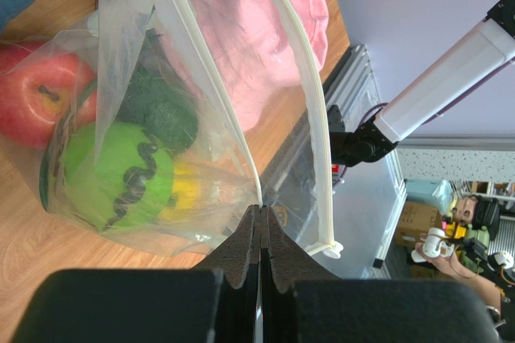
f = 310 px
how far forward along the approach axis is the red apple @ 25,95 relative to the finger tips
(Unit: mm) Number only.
91
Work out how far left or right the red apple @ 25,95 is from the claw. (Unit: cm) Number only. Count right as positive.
-16.0
